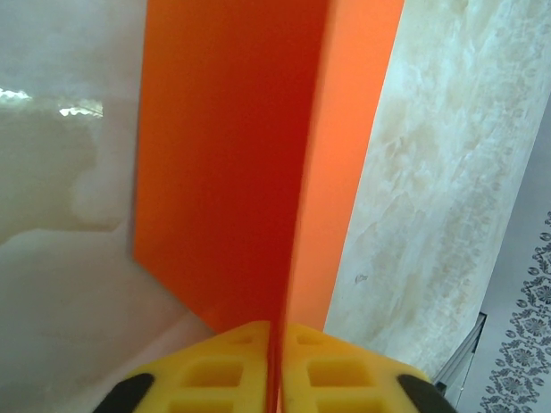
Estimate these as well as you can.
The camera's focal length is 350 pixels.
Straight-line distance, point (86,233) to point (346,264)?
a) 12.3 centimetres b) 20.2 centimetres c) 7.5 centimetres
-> a
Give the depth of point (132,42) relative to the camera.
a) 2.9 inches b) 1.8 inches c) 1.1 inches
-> a
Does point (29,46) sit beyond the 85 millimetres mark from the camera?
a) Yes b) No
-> b
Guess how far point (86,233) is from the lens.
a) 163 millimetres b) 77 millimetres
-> b
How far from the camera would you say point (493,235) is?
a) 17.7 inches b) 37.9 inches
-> a
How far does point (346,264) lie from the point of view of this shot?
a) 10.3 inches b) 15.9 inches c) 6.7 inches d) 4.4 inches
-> c
